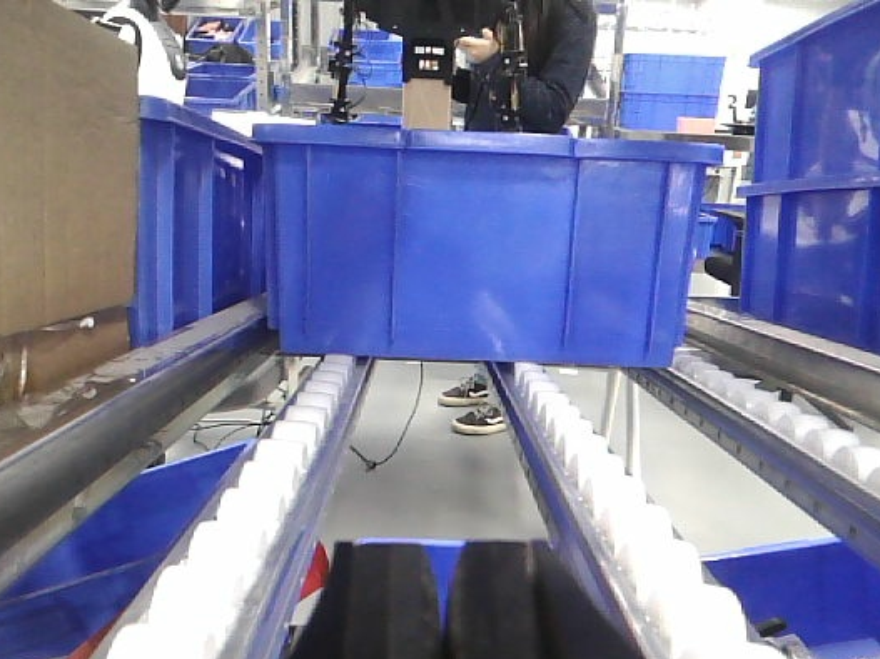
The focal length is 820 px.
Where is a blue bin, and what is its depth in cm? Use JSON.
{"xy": [485, 244], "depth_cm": 62.8}
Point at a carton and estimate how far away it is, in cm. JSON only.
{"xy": [0, 184], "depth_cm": 34.1}
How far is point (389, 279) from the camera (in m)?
0.637
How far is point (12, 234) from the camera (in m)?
0.353
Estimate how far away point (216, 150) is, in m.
0.648
